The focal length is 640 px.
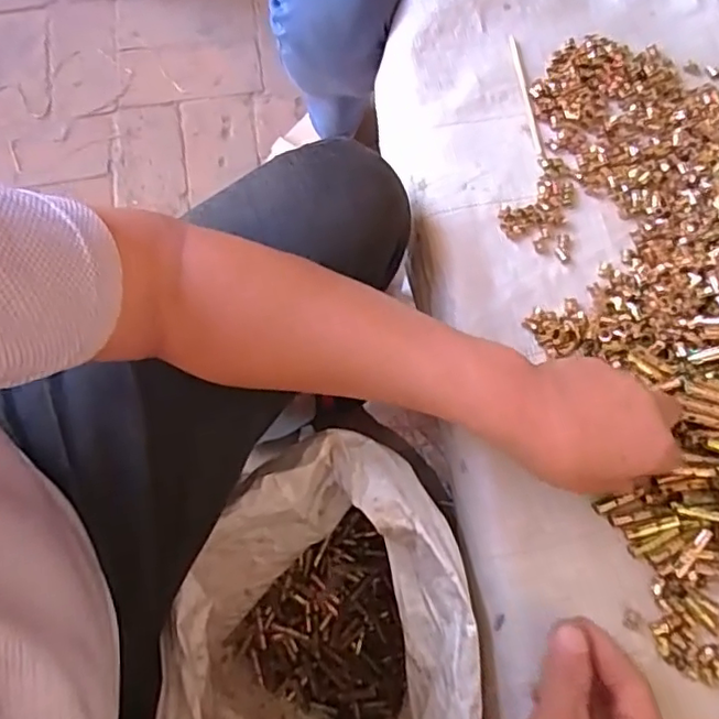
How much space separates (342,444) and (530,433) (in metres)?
0.171

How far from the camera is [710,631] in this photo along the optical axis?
48.9 cm

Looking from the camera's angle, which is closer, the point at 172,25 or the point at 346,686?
the point at 346,686

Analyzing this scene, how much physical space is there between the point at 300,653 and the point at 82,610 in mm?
434

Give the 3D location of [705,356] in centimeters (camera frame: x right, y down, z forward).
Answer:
(25.7, -0.8, 49.8)

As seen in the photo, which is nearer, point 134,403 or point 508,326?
point 134,403

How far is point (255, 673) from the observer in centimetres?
75.5

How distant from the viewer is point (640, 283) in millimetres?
522

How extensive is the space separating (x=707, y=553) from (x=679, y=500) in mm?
38

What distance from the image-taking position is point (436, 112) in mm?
536

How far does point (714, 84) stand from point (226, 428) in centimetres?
53.6

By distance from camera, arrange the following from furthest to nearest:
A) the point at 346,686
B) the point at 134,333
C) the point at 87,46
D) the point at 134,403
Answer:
1. the point at 87,46
2. the point at 346,686
3. the point at 134,403
4. the point at 134,333

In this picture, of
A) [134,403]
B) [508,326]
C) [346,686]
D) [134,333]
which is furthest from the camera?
[346,686]

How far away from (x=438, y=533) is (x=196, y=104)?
77.8 centimetres

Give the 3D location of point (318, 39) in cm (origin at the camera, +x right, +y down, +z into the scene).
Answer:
(-3.9, -30.4, 55.7)

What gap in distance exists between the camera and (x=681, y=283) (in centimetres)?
51.2

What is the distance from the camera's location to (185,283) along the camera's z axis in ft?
1.133

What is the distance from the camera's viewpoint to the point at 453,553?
0.483 meters

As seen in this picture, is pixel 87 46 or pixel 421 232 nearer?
pixel 421 232

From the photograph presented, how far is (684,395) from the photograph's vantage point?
49.8cm

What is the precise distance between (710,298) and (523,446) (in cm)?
22.5

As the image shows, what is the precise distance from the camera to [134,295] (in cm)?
34.2

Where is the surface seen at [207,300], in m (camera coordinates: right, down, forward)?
(-0.085, -0.035, 0.350)
